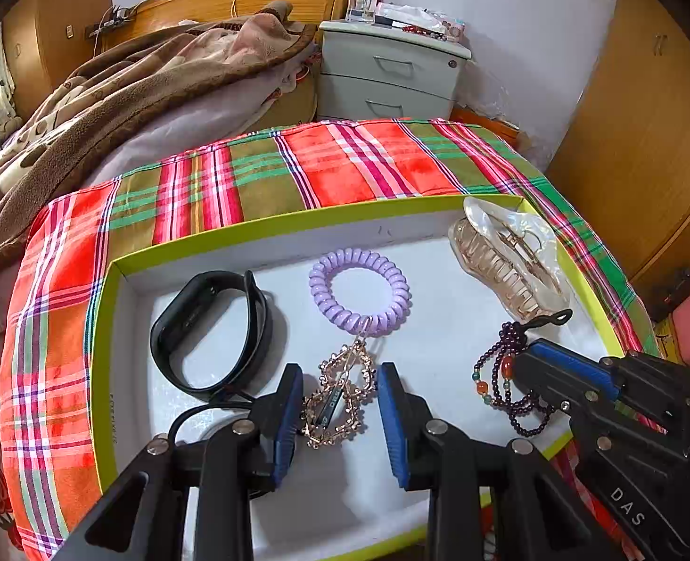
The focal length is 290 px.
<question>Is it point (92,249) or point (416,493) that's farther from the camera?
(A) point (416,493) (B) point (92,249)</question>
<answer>B</answer>
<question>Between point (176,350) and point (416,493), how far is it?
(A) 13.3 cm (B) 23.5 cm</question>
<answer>A</answer>
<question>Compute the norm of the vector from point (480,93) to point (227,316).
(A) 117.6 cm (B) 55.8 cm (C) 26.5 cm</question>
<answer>A</answer>
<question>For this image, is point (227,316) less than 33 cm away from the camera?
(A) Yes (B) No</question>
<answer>A</answer>
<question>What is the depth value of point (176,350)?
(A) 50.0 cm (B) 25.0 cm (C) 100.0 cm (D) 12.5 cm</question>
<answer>D</answer>
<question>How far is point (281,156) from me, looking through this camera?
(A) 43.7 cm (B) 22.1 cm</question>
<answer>B</answer>
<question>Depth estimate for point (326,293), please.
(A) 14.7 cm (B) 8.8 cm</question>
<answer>A</answer>
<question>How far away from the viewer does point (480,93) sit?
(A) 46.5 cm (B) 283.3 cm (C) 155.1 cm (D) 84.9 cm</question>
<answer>D</answer>
